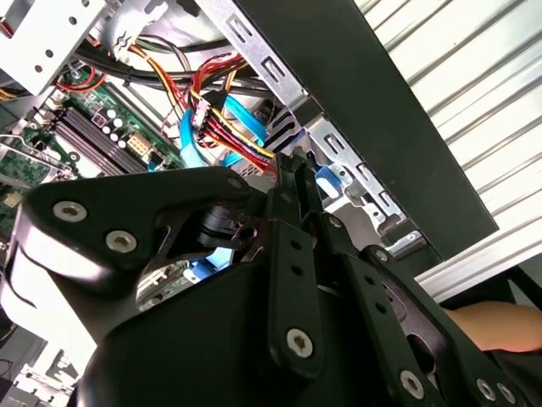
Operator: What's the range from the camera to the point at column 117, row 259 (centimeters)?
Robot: 6.7
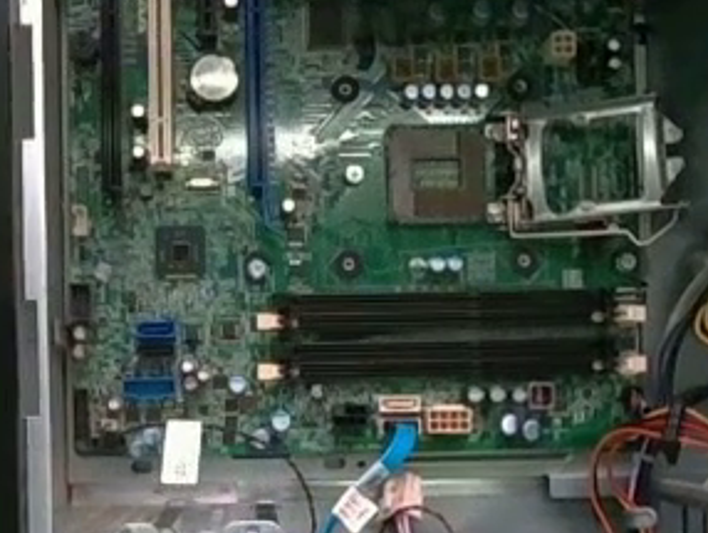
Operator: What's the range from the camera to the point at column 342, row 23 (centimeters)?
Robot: 43.7
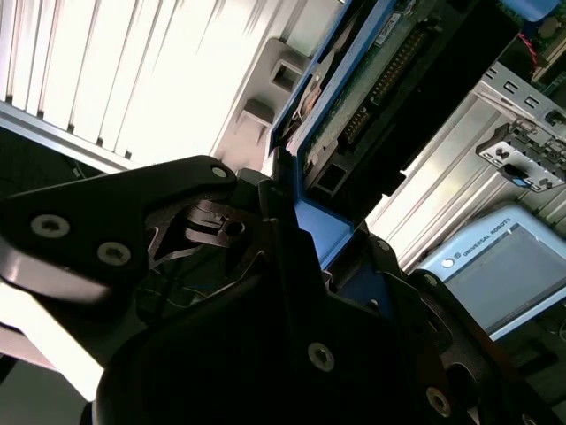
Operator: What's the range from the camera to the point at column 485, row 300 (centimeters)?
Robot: 56.8
